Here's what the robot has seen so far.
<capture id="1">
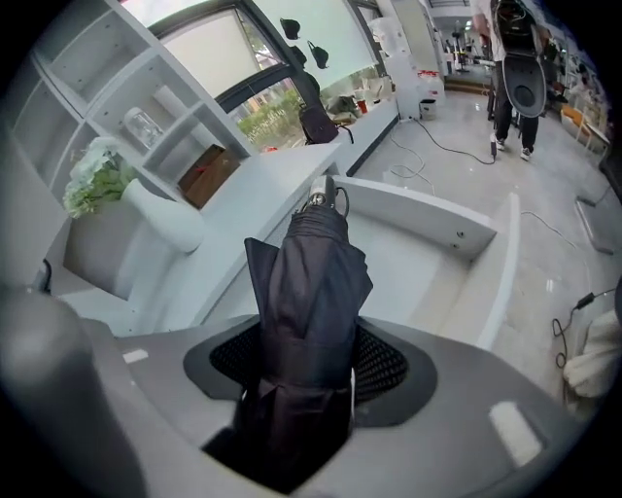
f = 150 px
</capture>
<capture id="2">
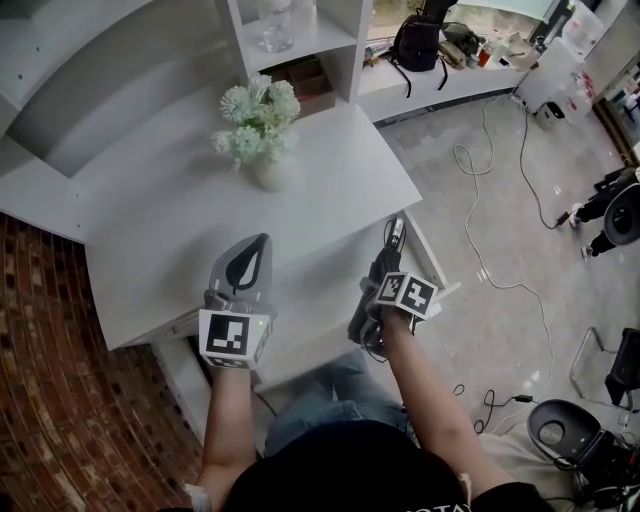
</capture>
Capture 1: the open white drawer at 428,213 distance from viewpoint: 15.6 cm
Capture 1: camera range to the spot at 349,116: 98.9 cm
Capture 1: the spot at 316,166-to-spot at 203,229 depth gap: 9.0 cm
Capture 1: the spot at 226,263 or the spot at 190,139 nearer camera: the spot at 226,263
